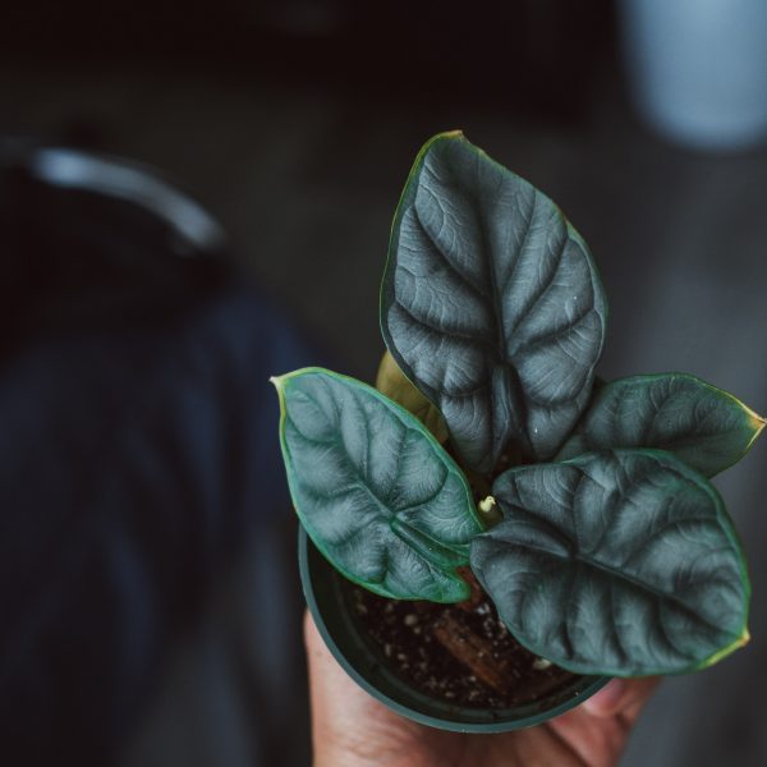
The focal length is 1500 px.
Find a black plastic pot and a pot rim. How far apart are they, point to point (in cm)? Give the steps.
Black plastic pot: at (387, 681), depth ≈ 46.9 cm
Pot rim: at (421, 716), depth ≈ 45.9 cm
Difference across the image ≈ 1.4 cm
Depth difference = 46.9 − 45.9 = 1.0 cm
Distance = √(difference across the image² + depth difference²) = √(1.4² + 1.0²) = 1.7 cm
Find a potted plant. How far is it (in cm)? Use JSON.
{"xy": [508, 476], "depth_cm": 42.9}
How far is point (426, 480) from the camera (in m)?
0.42
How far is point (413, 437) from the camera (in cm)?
41.6
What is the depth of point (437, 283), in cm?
42.6
